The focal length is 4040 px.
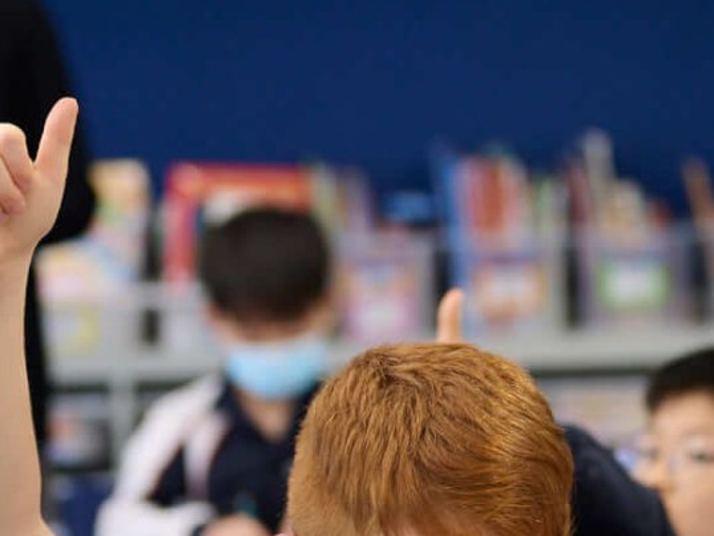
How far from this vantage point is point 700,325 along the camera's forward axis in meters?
9.53

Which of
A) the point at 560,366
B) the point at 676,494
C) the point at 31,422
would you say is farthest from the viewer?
the point at 560,366

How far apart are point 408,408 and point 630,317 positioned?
7.19m

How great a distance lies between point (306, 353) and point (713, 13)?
3973mm

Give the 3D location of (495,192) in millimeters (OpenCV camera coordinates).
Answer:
(319, -175, 9311)

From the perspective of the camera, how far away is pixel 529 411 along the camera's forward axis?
2.25m

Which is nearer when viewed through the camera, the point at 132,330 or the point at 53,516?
the point at 53,516

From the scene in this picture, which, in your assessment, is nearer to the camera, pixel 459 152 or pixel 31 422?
pixel 31 422

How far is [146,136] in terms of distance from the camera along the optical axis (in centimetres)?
982

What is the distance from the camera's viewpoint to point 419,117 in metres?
9.87

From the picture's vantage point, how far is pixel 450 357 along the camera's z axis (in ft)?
7.46

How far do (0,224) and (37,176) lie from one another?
0.10ft

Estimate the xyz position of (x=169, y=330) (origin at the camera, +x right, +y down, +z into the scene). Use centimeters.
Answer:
(-42, 14, 909)

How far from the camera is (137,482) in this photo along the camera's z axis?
6199 millimetres

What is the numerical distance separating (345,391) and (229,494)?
12.6 ft

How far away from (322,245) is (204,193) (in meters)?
3.11

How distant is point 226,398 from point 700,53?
3922 mm

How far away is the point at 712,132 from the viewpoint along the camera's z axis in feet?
32.4

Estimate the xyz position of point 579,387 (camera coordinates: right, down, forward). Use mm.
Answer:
(493, 266, 8967)

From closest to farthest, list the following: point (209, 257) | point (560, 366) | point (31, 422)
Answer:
point (31, 422)
point (209, 257)
point (560, 366)

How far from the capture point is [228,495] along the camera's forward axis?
20.0 ft

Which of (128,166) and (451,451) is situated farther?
(128,166)

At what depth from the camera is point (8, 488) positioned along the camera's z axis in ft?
6.84
